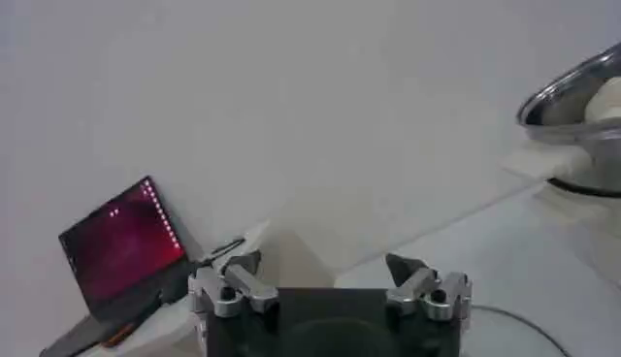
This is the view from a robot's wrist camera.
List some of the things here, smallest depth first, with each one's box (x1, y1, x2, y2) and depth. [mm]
1. white round object: [585, 77, 621, 123]; 369 mm
2. metal bowl: [517, 44, 621, 193]; 411 mm
3. open black laptop: [41, 177, 189, 357]; 908 mm

